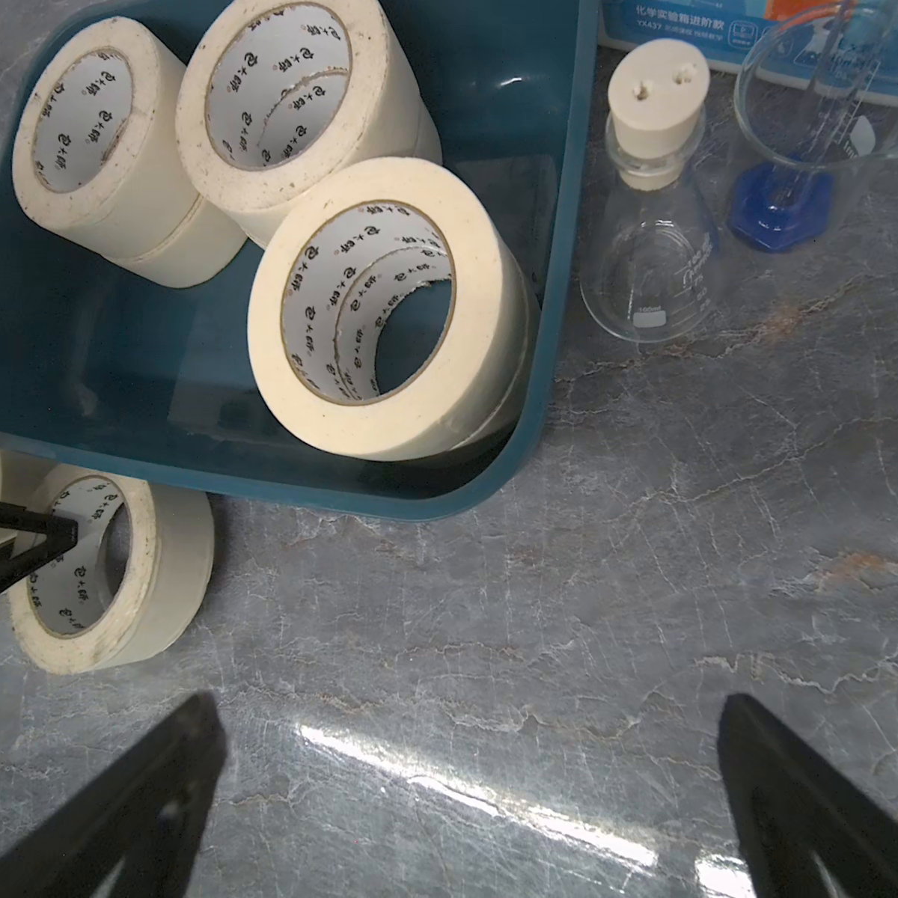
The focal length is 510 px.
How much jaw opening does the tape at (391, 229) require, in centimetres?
11.8 cm or so.
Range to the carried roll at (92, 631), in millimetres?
Around 265 mm.
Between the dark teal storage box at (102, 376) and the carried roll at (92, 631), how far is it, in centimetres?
Looks like 17.1 cm.
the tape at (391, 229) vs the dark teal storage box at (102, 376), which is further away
My answer is the dark teal storage box.
